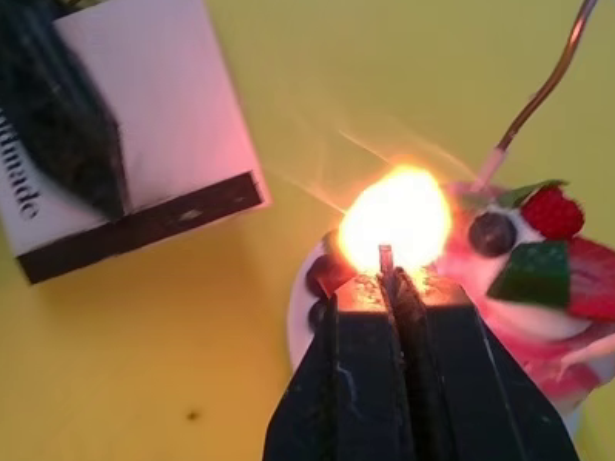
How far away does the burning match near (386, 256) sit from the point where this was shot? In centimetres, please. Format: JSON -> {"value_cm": 9.7}
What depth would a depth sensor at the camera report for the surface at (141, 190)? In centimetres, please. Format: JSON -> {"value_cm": 19.3}
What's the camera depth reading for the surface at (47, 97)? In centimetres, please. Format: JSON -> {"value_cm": 17.8}
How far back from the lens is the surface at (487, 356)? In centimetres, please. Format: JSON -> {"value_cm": 7.0}
